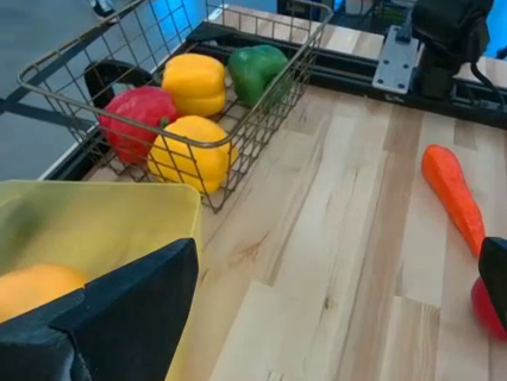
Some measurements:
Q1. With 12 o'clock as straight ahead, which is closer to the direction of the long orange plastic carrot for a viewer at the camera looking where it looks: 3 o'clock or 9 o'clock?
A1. 3 o'clock

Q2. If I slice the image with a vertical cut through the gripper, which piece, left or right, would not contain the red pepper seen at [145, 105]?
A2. right

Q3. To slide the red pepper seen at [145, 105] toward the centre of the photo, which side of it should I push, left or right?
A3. left

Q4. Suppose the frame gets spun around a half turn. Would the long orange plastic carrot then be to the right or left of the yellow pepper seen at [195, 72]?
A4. left

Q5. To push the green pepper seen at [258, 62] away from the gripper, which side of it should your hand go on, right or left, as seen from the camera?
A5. right

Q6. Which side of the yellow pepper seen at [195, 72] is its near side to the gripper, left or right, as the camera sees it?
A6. right

